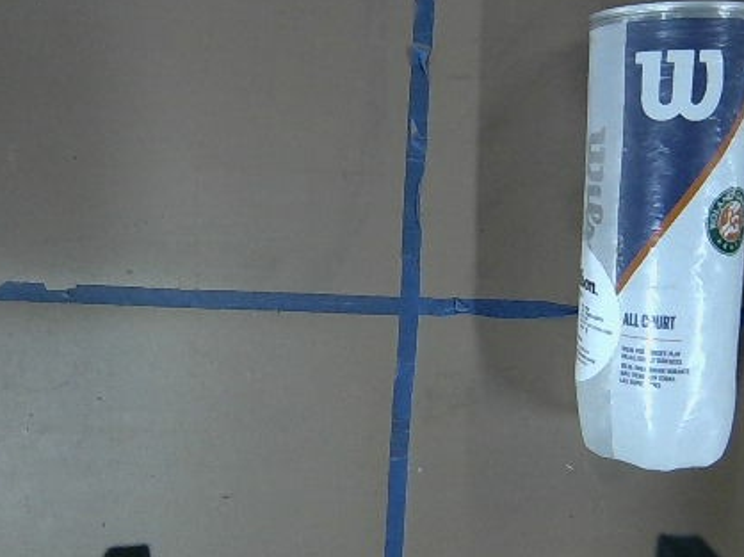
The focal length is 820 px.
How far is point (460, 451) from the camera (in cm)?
45.1
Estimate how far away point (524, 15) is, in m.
0.420
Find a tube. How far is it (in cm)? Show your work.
Location: (666, 235)
Endpoints: (658, 470), (678, 3)
Size in the image = √((678 - 658)² + (470 - 3)²) = 467 px
Real size ≈ 21.3 cm
Depth = focal length × real size / size in the image = 820 × 21.3 / 467 = 37.4 cm
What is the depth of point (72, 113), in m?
0.417
